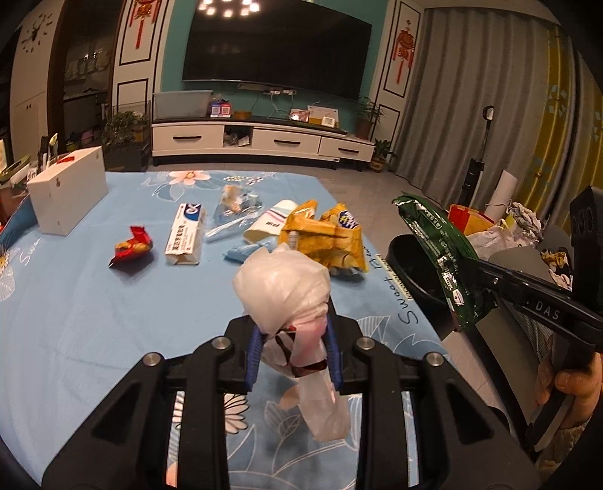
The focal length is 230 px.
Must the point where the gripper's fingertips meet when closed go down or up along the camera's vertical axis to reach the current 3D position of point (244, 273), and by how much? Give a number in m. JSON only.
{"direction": "up", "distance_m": 0.021}

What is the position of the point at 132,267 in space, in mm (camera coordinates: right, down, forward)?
(-229, 36, 273)

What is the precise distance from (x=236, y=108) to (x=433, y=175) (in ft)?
6.850

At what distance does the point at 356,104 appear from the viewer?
205.5 centimetres

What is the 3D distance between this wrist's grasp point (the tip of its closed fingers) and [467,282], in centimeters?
15.1

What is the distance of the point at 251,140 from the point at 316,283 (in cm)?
191.8

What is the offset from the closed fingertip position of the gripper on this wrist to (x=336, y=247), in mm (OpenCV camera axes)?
(59, -28, 169)

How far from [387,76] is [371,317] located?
2673 mm

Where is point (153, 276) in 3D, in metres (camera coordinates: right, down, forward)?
(-0.186, 0.047, 0.270)

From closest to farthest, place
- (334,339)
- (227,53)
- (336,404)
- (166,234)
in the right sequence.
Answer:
(334,339) < (336,404) < (166,234) < (227,53)

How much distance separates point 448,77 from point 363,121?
1153 millimetres

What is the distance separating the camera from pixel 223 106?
1.586 meters

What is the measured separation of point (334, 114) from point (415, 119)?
1022 millimetres

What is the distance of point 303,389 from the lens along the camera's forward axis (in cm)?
11.6

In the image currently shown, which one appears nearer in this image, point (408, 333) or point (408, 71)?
point (408, 333)

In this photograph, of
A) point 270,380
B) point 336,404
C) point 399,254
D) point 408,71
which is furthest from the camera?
point 408,71

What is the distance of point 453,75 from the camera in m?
1.463

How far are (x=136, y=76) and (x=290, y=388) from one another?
7.817 ft

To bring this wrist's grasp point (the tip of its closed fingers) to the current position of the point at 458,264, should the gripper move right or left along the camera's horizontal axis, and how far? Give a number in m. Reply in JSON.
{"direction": "right", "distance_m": 0.143}

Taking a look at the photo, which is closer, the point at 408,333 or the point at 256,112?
the point at 408,333

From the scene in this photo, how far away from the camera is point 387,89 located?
6.559 ft

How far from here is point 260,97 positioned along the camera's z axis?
1.793m

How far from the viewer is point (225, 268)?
311 millimetres

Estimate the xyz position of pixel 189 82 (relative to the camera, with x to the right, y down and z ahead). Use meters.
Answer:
(-0.899, -1.393, 1.517)

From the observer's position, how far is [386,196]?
1.861 m

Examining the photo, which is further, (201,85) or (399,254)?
(201,85)

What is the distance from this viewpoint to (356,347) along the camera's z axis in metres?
0.075
